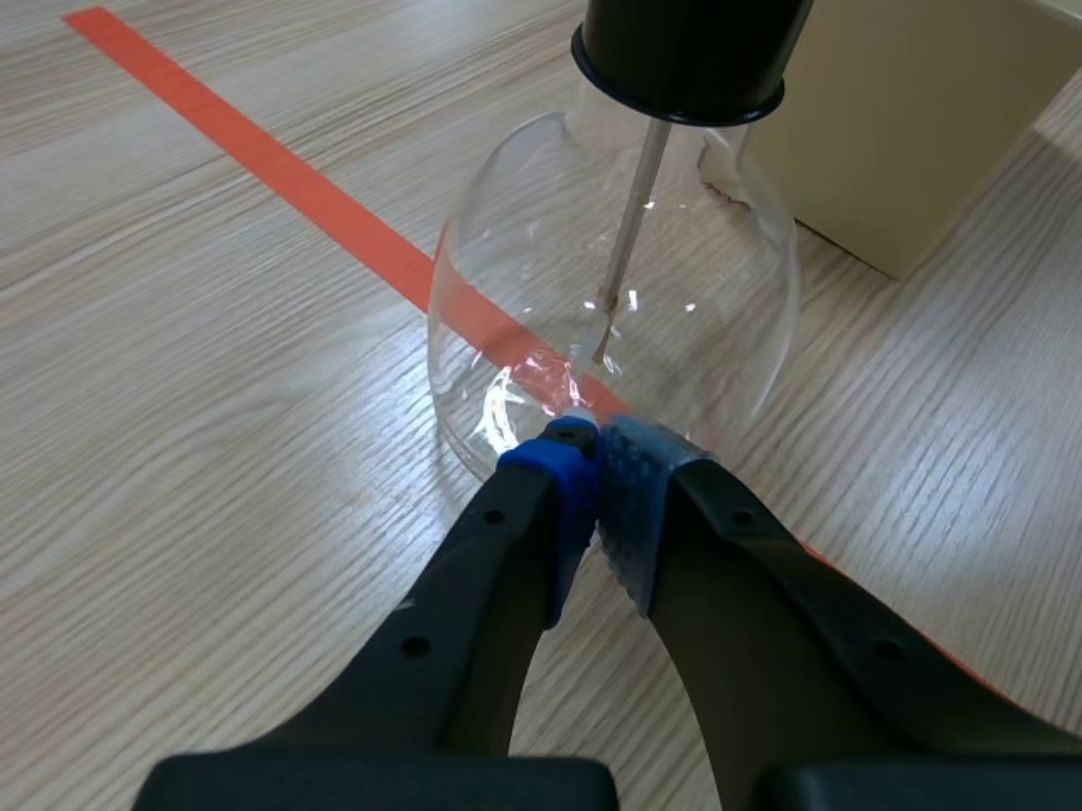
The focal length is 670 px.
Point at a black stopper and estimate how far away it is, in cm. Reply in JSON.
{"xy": [700, 63], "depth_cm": 10.6}
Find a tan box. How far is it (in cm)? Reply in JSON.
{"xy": [910, 97], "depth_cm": 22.7}
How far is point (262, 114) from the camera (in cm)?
28.4
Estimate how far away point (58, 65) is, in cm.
28.9
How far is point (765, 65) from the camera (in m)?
0.109
